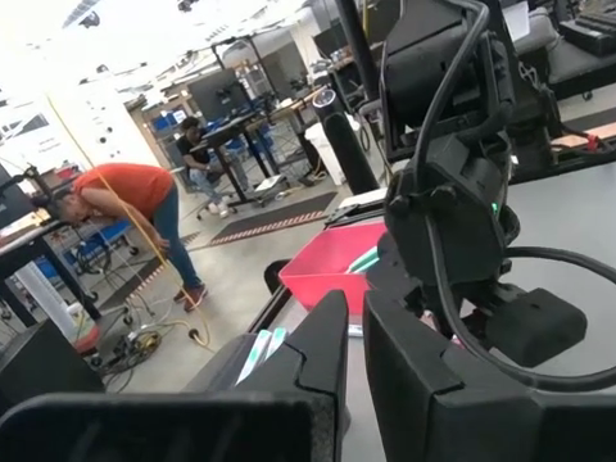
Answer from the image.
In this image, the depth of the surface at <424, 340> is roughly 7.5 cm.
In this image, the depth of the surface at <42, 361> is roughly 218.9 cm.
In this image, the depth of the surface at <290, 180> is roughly 479.7 cm.
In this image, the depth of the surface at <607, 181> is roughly 52.9 cm.
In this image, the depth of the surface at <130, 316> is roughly 336.4 cm.
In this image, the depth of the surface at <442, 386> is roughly 5.9 cm.
